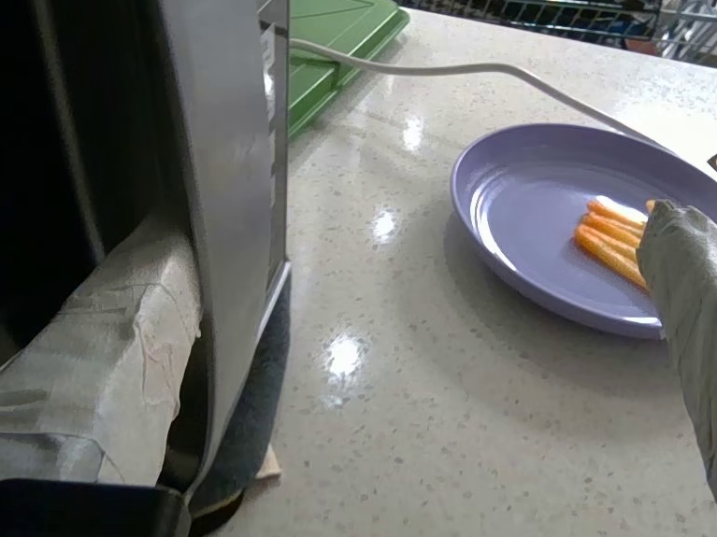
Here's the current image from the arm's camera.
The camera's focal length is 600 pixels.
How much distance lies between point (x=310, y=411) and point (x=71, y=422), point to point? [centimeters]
19.7 cm
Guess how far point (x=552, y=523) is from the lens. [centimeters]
23.9 cm
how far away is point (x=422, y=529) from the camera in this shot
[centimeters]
23.3 cm
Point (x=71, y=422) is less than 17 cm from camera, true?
yes
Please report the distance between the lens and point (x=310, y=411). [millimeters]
267 mm
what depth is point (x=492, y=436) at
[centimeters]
26.5 cm
